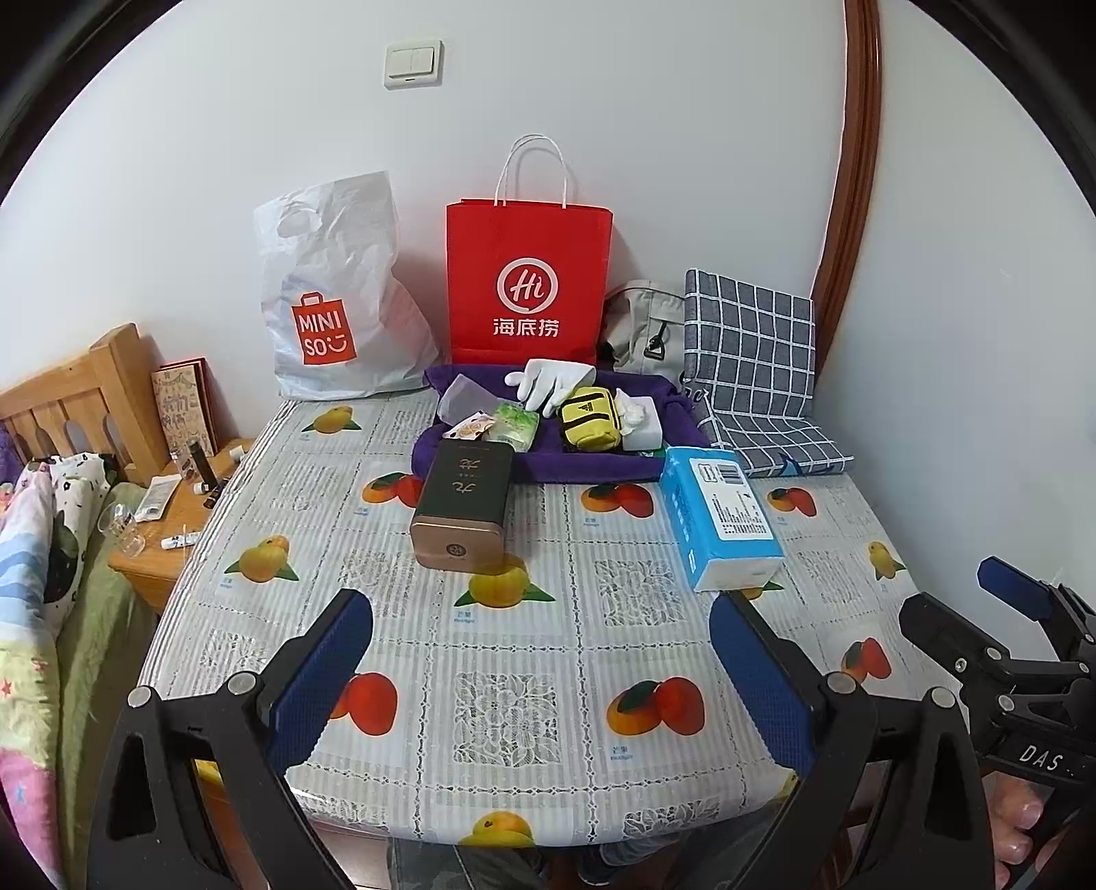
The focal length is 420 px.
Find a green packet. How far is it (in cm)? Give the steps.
Pixel: (515, 424)
Edge pixels: (494, 420), (534, 435)
Size in the image = √((534 − 494)² + (435 − 420)²) = 43 px
Real size ≈ 5.1 cm
Distance from the camera = focal length × real size / size in the image = 420 × 5.1 / 43 = 49.8 cm
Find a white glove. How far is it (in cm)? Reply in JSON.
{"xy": [546, 381], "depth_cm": 56.9}
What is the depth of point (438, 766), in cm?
24.4
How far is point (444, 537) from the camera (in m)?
0.350
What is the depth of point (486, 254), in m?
0.516
